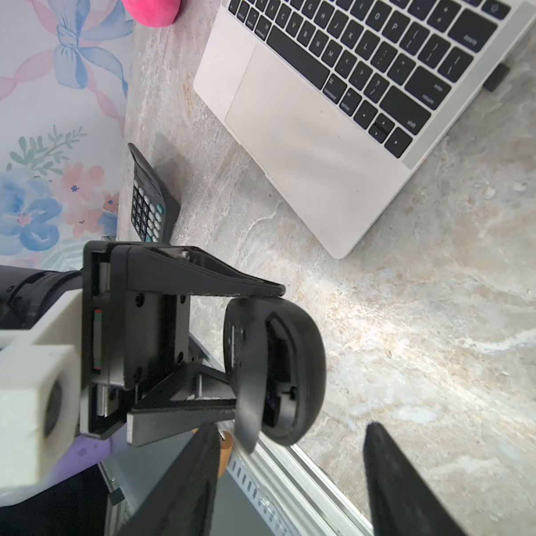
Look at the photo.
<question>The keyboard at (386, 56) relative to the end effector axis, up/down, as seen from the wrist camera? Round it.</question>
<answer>12 centimeters up.</answer>
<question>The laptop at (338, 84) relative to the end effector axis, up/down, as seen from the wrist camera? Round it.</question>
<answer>10 centimeters up.</answer>
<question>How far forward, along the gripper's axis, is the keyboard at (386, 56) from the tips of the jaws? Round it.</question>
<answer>22 centimeters.</answer>
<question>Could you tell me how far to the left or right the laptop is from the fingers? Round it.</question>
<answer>4 centimeters to the right.</answer>
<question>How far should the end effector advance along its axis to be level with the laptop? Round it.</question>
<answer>24 centimeters.</answer>
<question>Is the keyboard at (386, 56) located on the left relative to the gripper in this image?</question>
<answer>No.</answer>
